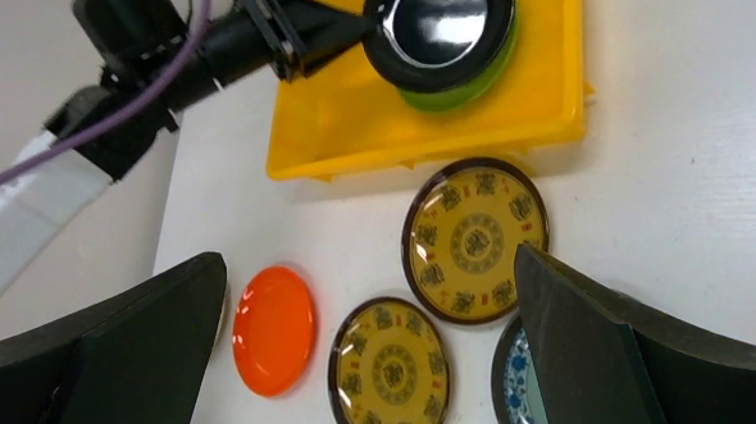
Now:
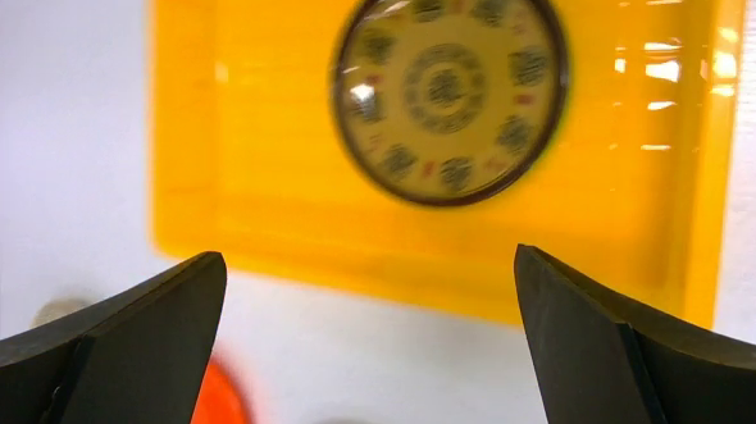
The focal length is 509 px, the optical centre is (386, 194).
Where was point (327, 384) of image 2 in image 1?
[372, 270]
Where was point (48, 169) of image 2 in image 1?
[205, 177]
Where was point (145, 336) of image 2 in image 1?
on the gripper
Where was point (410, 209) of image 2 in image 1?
[430, 129]
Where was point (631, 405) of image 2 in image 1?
on the gripper
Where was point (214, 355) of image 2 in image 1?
[297, 274]
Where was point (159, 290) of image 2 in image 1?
on the gripper
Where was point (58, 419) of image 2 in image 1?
on the gripper
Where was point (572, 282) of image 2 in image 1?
on the gripper
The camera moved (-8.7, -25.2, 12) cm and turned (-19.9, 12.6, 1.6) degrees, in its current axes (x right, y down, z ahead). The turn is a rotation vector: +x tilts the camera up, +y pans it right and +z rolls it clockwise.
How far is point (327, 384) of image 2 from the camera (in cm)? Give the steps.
Match in image 1: (372, 270)
Lens distortion: small
Corrected for the turn = (372, 270) rotated by (19.9, -12.6, -1.6) degrees = (255, 92)
Disparity in y = 92 - 384 = -292 px
Pixels from centre = 92 - 194 = -102 px
Depth = (focal length · move down - pixels from centre · move ahead) / disparity = (509 · (-25.2) - (-102) · 12) / (-292) = (-12826.8 - (-1224)) / (-292) = -11602.8 / (-292) = 39.7 cm
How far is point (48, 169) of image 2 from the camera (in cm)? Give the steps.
Match in image 1: (205, 177)
Lens distortion: small
Corrected for the turn = (205, 177) rotated by (19.9, -12.6, -1.6) degrees = (40, -16)
Disparity in y = -16 - 169 = -185 px
Pixels from centre = -16 - 194 = -210 px
Depth = (focal length · move down - pixels from centre · move ahead) / disparity = (509 · (-25.2) - (-210) · 12) / (-185) = (-12826.8 - (-2520)) / (-185) = -10306.8 / (-185) = 55.7 cm
